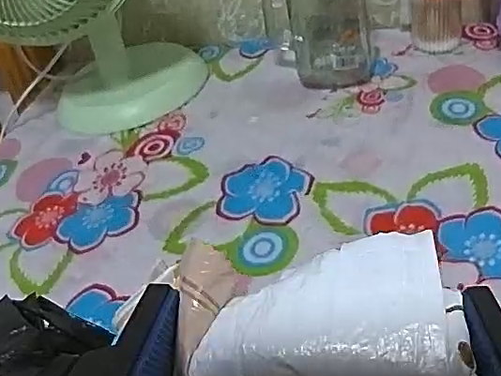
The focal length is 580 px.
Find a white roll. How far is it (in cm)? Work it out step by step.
Position in the image: (351, 332)
Endpoints: (203, 340), (463, 317)
Apparent size = √((463 - 203)² + (340 - 317)²) = 261 px
True size ≈ 5.0 cm
Depth = focal length × true size / apparent size = 580 × 5.0 / 261 = 11.1 cm
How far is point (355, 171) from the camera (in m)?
0.450
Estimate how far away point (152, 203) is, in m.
0.452
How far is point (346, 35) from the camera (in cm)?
52.4
